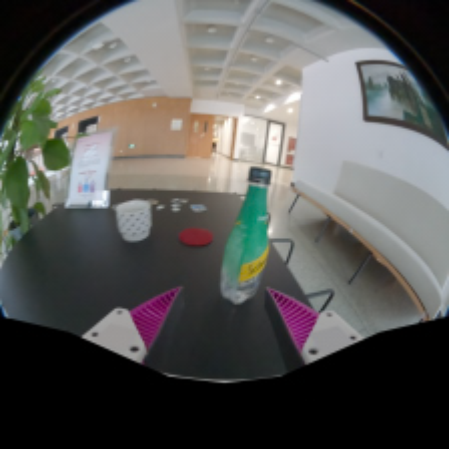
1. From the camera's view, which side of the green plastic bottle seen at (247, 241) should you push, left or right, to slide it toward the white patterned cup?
right
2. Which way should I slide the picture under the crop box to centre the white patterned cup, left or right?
right
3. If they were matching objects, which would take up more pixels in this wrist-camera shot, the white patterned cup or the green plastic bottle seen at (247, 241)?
the green plastic bottle
